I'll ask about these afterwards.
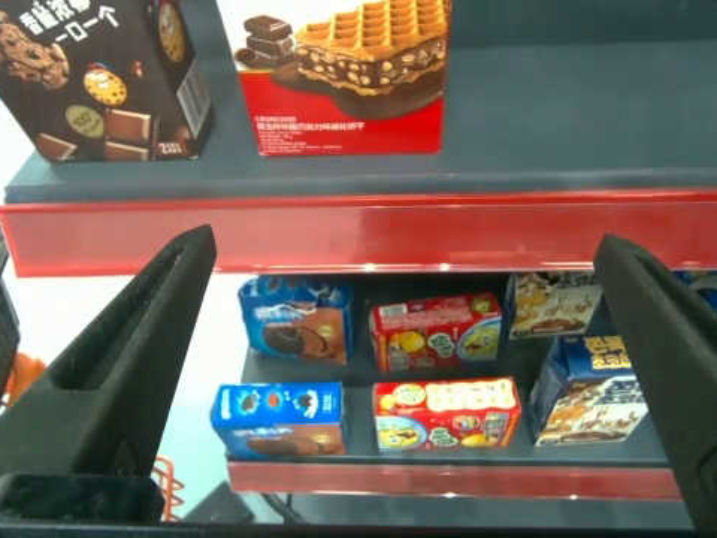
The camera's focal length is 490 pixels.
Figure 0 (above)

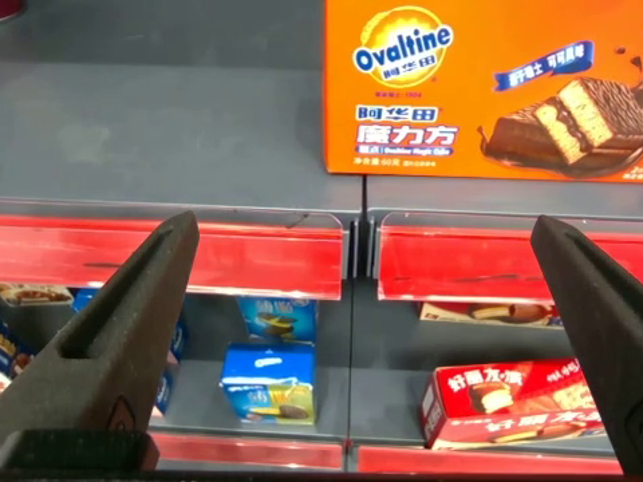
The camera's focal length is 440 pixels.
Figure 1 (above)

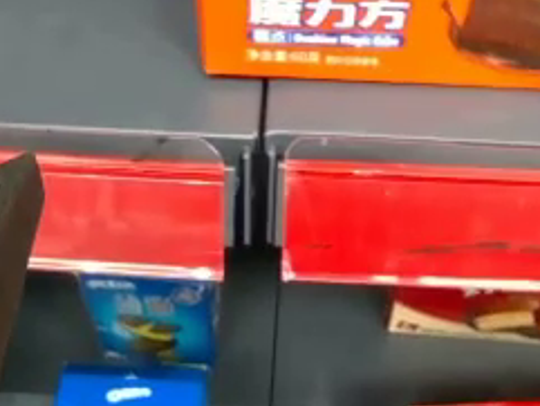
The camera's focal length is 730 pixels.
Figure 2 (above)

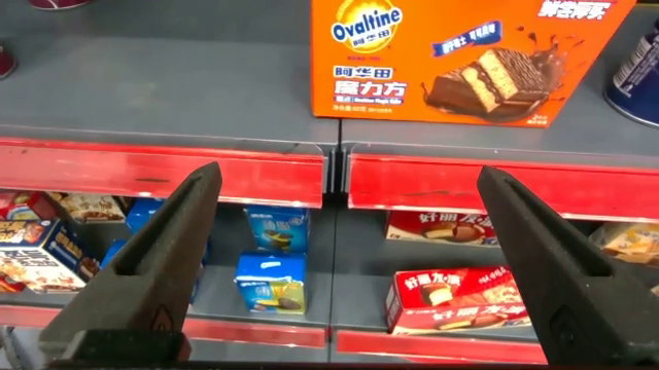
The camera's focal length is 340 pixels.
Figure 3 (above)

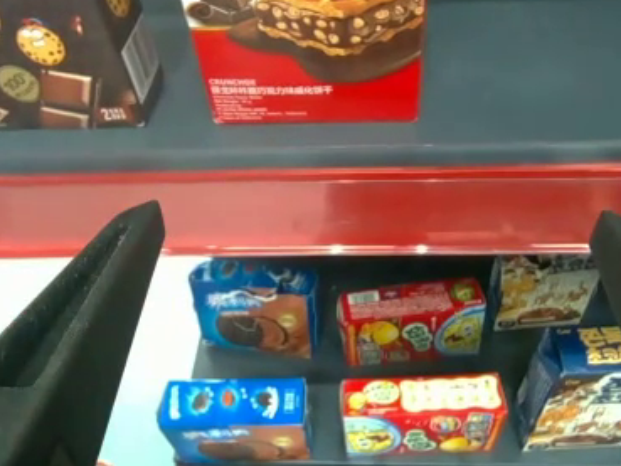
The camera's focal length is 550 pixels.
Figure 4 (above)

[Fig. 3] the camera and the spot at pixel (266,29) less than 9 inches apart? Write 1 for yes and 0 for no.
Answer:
0
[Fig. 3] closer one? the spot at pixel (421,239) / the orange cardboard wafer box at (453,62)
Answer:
The orange cardboard wafer box at (453,62)
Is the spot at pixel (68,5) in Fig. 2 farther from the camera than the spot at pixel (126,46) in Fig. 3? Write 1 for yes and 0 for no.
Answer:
0
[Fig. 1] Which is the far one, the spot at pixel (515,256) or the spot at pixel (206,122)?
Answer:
The spot at pixel (206,122)
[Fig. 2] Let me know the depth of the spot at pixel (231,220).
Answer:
9.3 inches
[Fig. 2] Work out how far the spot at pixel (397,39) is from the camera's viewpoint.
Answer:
9.0 inches
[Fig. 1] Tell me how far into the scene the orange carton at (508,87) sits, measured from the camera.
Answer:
7.5 inches
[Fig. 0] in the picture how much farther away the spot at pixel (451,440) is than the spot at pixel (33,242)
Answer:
10.5 inches
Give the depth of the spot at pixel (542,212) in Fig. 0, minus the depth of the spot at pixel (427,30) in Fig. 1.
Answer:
2.4 inches
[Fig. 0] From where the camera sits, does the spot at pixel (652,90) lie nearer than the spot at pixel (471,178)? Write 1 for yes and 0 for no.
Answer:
0
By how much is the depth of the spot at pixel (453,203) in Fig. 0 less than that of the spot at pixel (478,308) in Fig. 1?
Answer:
14.0 inches
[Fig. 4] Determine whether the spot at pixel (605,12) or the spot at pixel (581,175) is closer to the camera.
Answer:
The spot at pixel (581,175)
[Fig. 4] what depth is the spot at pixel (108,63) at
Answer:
9.6 inches
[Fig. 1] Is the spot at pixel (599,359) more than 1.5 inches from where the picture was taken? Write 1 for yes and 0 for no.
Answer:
1
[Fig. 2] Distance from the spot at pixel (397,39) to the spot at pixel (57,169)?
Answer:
4.5 inches
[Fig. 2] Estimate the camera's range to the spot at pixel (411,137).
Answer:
9.0 inches
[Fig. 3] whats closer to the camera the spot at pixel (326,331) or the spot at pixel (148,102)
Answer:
The spot at pixel (148,102)
